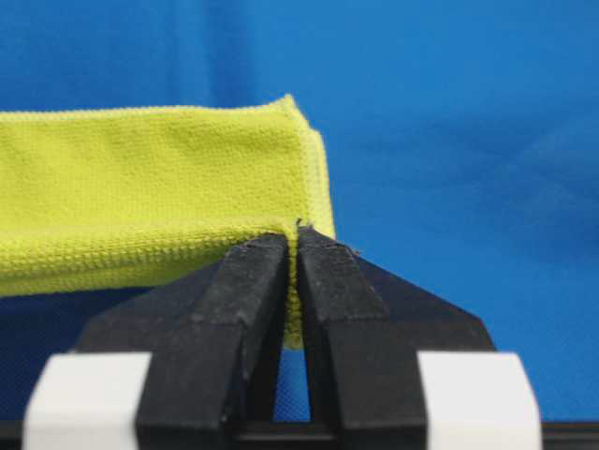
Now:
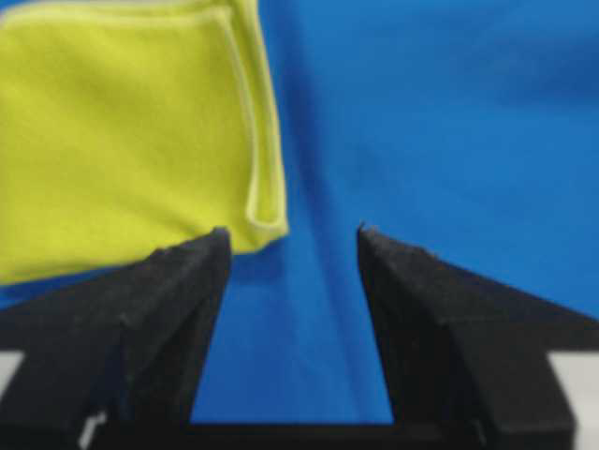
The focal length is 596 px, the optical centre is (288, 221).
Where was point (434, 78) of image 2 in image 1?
[432, 169]
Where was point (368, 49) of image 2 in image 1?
[328, 122]
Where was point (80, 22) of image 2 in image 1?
out of view
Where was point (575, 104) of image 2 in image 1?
out of view
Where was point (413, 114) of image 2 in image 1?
[398, 228]
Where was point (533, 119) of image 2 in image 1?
[584, 237]
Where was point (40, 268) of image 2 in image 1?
out of view
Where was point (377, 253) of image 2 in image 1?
on the gripper
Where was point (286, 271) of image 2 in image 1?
out of view
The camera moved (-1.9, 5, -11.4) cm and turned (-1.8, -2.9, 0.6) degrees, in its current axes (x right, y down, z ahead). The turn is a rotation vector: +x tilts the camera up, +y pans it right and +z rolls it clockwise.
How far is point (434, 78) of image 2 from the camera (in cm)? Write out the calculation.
Same point in image 1: (432, 169)
Lens distortion: small
Without the rotation = (432, 169) rotated by (1.8, 2.9, -0.6) degrees = (464, 148)
Parallax in y = 148 - 78 = 70 px
Pixels from centre = 148 - 221 = -73 px
Depth = (focal length * move down - pixels from centre * move ahead) / parallax = (596 * 5 - (-73) * (-11.4)) / 70 = (2980 - 832.2) / 70 = 2147.8 / 70 = 30.7 cm
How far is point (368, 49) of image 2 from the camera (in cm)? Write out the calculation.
Same point in image 1: (328, 122)
Lens distortion: small
Without the rotation = (328, 122) rotated by (1.8, 2.9, -0.6) degrees = (358, 102)
Parallax in y = 102 - 49 = 53 px
Pixels from centre = 102 - 221 = -119 px
Depth = (focal length * move down - pixels from centre * move ahead) / parallax = (596 * 5 - (-119) * (-11.4)) / 53 = (2980 - 1356.6) / 53 = 1623.4 / 53 = 30.6 cm
